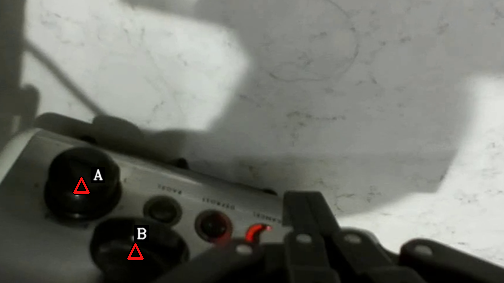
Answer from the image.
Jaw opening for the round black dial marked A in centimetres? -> 3 cm
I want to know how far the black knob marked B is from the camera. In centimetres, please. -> 14 cm
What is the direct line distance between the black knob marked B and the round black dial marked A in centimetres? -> 4 cm
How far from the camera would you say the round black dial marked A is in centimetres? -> 16 cm
